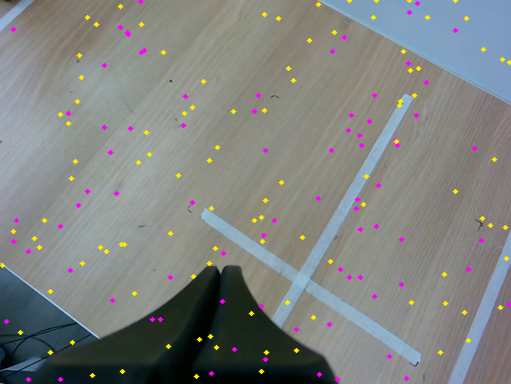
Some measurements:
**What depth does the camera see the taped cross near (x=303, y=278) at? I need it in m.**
0.299 metres from the camera.

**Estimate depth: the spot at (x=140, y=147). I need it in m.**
0.327 metres, roughly.

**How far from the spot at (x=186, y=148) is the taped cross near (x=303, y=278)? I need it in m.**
Somewhere around 0.180 metres.

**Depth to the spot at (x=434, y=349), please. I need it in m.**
Maybe 0.286 metres.

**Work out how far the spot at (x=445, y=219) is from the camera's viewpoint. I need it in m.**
It's roughly 0.319 metres from the lens.

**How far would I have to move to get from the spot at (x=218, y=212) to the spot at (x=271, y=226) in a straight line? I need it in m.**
It's about 0.055 metres.

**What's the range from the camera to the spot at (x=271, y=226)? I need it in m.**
Its depth is about 0.311 metres.

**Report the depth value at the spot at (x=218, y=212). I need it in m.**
Roughly 0.313 metres from the viewpoint.

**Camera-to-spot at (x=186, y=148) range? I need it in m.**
About 0.329 metres from the camera.

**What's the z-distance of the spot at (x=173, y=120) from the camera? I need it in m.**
It's about 0.336 metres away.

